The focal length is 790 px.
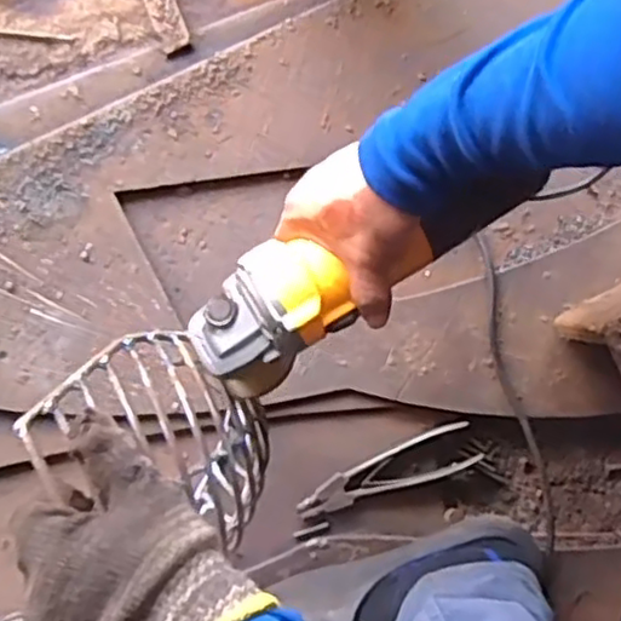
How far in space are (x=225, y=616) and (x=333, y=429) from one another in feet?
1.029

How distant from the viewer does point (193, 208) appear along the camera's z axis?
2.276ft

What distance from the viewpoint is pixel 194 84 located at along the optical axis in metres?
0.678

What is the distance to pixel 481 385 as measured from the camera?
695mm

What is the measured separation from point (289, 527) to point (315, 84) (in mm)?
386

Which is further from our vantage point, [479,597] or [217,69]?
[217,69]

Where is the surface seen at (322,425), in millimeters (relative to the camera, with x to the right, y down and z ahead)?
(12, 100, 700)

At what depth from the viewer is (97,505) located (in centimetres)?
45.6

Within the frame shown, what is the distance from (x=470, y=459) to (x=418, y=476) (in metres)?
0.049

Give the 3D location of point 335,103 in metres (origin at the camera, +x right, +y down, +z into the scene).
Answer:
(0.022, -0.183, 0.683)

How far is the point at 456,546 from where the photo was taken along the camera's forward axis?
64.0cm

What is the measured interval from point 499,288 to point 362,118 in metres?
0.195

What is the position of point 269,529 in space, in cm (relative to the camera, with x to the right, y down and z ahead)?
(-3.4, 18.8, 70.2)

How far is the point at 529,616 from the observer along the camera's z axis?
538 millimetres

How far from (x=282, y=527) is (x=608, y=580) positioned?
28.7 centimetres

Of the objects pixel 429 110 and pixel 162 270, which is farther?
pixel 162 270

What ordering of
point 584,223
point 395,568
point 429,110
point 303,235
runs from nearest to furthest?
point 429,110 < point 303,235 < point 395,568 < point 584,223

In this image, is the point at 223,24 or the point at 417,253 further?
the point at 223,24

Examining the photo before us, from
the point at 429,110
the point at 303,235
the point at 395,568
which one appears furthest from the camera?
the point at 395,568

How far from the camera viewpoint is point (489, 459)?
715 mm

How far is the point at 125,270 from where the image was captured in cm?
68.6

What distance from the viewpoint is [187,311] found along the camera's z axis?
0.693m

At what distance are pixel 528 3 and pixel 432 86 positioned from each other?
311 mm
